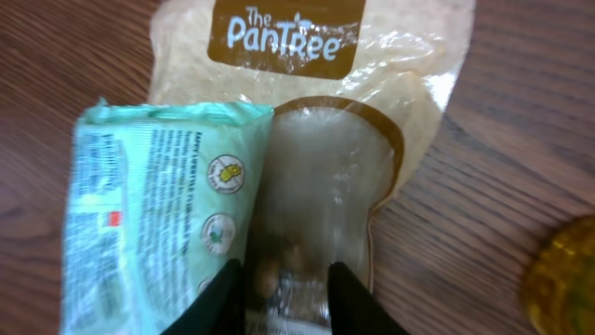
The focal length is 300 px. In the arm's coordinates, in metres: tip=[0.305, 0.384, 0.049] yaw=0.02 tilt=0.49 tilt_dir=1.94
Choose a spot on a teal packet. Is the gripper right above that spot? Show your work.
Teal packet: at (168, 161)
Where the gripper would land: (307, 254)
Gap right in the picture ≈ -0.043 m
Gap up in the picture ≈ 0.037 m
Picture right, in the arm's axes = (cos(yaw), sin(yaw)) = (cos(0.02), sin(0.02)) = (1.000, 0.020)
Picture up, in the arm's axes = (-sin(yaw), cos(yaw)) = (-0.020, 1.000)
Move = gap right * picture right + gap up * picture up = -0.043 * (1.000, 0.020) + 0.037 * (-0.020, 1.000) = (-0.044, 0.036) m
New position = tip + move = (0.305, 0.384) + (-0.044, 0.036) = (0.261, 0.420) m
Distance to move = sqrt((-0.044)^2 + 0.036^2) = 0.057 m
Lined up (within 0.02 m)? 0.057 >= 0.02, so no
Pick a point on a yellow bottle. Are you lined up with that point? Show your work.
Yellow bottle: at (559, 284)
Where the gripper would land: (307, 254)
Gap right in the picture ≈ 0.099 m
Gap up in the picture ≈ -0.011 m
Picture right, in the arm's axes = (cos(yaw), sin(yaw)) = (cos(0.02), sin(0.02)) = (1.000, 0.020)
Picture up, in the arm's axes = (-sin(yaw), cos(yaw)) = (-0.020, 1.000)
Move = gap right * picture right + gap up * picture up = 0.099 * (1.000, 0.020) + (-0.011) * (-0.020, 1.000) = (0.099, -0.009) m
New position = tip + move = (0.305, 0.384) + (0.099, -0.009) = (0.404, 0.375) m
Distance to move = sqrt(0.099^2 + (-0.009)^2) = 0.099 m
Lined up (within 0.02 m)? 0.099 >= 0.02, so no
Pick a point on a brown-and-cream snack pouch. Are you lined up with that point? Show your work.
Brown-and-cream snack pouch: at (350, 61)
Where the gripper would land: (307, 254)
Gap right in the picture ≈ 0.017 m
Gap up in the picture ≈ 0.082 m
Picture right, in the arm's axes = (cos(yaw), sin(yaw)) = (cos(0.02), sin(0.02)) = (1.000, 0.020)
Picture up, in the arm's axes = (-sin(yaw), cos(yaw)) = (-0.020, 1.000)
Move = gap right * picture right + gap up * picture up = 0.017 * (1.000, 0.020) + 0.082 * (-0.020, 1.000) = (0.015, 0.082) m
New position = tip + move = (0.305, 0.384) + (0.015, 0.082) = (0.320, 0.466) m
Distance to move = sqrt(0.015^2 + 0.082^2) = 0.083 m
Lined up (within 0.02 m)? 0.083 >= 0.02, so no
